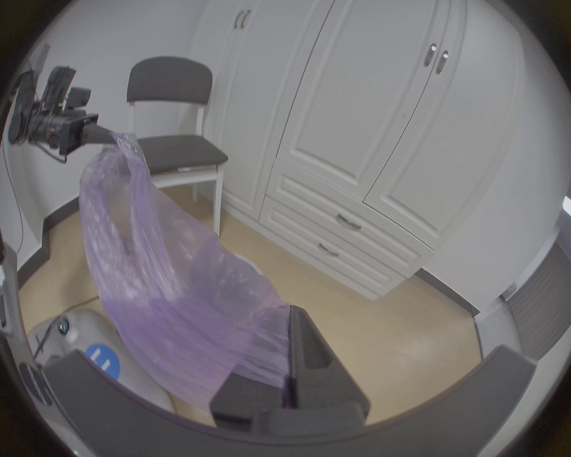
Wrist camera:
So which is further, the point at column 260, row 223 or the point at column 235, row 159?
=> the point at column 260, row 223
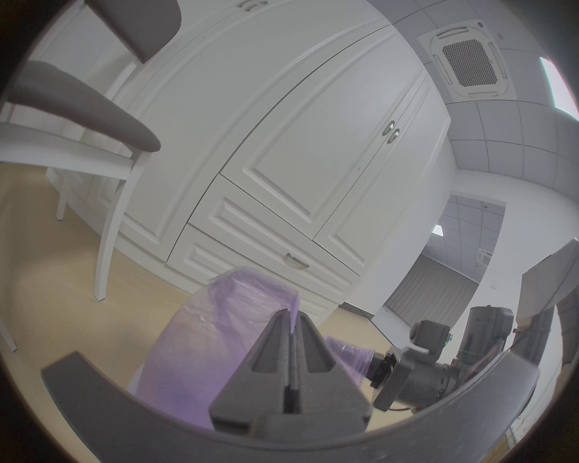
So which is further, the point at column 154, row 176 or the point at column 325, row 214?
=> the point at column 325, row 214
